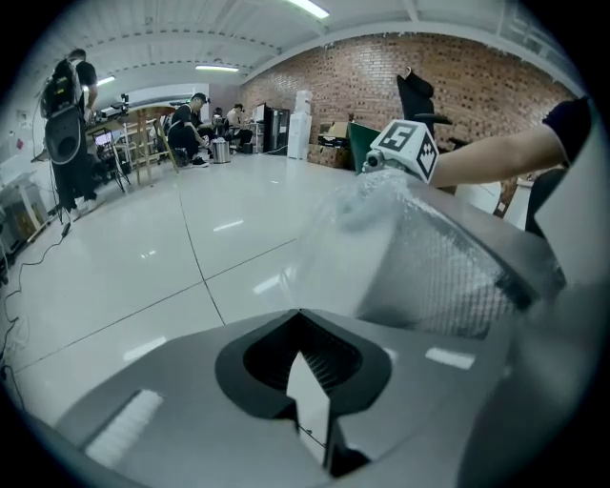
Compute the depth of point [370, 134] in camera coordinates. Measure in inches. 49.8
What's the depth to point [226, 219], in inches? 21.4
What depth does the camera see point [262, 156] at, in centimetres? 251.7
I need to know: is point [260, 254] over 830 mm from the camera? No.
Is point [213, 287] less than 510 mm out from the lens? Yes.
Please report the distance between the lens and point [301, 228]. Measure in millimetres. 543
